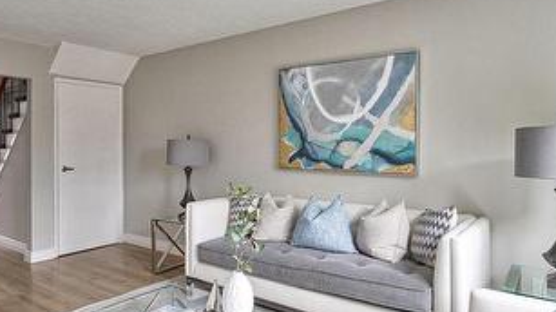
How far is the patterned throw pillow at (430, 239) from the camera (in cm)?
248.2
